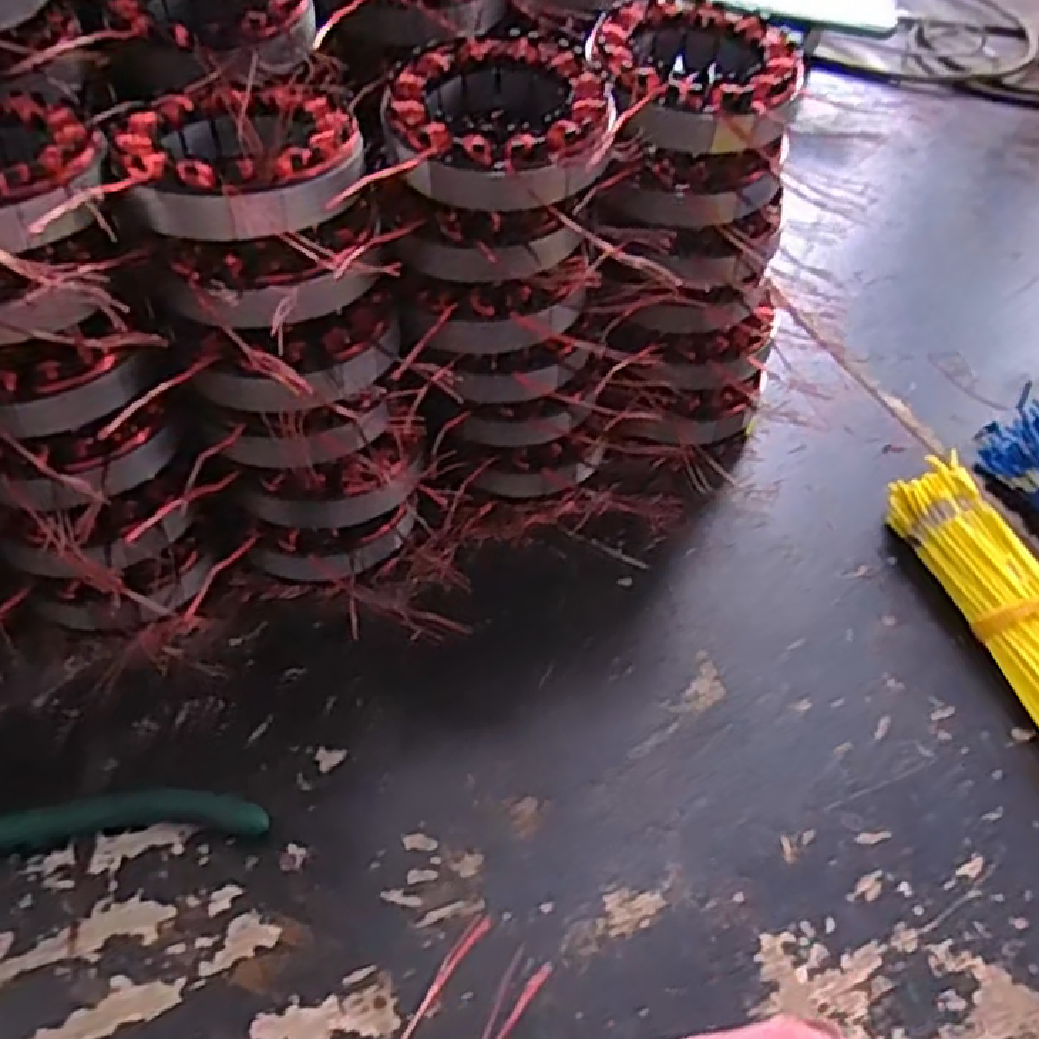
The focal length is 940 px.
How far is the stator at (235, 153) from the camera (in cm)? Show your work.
Endpoints: (109, 159), (363, 159)
True size: about 9.2 cm
Size in the image = 363 - 109 = 254 px
Depth = focal length * true size / size in the image = 940 * 9.2 / 254 = 34.0 cm
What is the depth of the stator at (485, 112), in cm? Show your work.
Endpoints: (381, 120), (614, 120)
True size: about 9.0 cm
Size in the image = 614 - 381 = 233 px
Depth = focal length * true size / size in the image = 940 * 9.0 / 233 = 36.3 cm
